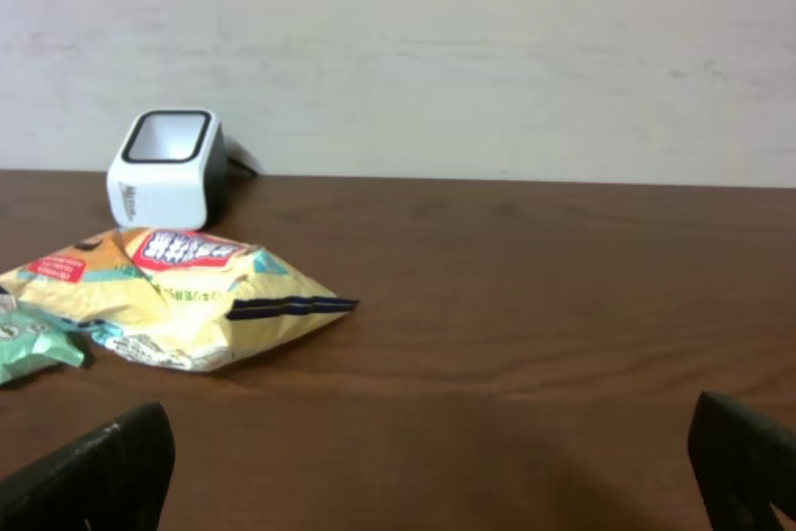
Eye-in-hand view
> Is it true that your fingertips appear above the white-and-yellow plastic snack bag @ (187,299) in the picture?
nope
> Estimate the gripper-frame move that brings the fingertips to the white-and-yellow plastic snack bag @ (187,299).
left 15.2cm, down 8.7cm and forward 21.3cm
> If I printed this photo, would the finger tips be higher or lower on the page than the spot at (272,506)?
higher
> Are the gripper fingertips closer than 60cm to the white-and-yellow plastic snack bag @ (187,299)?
yep
